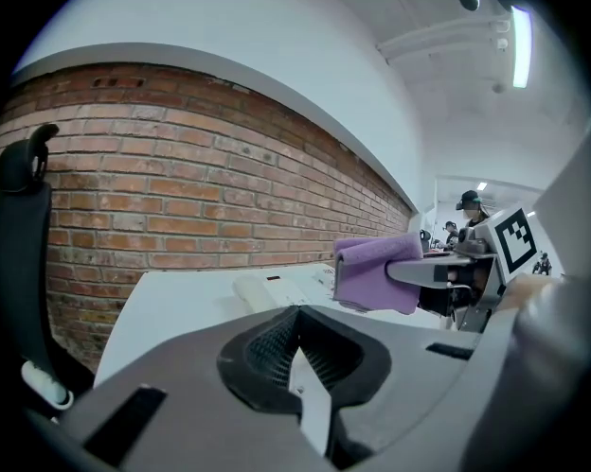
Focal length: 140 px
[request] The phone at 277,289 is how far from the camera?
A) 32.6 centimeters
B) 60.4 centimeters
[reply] A)
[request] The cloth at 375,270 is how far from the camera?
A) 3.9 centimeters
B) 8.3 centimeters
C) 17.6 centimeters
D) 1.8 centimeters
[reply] C)
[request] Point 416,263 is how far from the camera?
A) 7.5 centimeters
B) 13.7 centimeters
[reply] B)
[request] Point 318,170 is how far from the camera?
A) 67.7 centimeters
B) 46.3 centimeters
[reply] A)
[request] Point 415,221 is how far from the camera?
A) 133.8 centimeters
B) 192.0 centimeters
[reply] B)
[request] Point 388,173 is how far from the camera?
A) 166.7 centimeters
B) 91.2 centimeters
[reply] B)
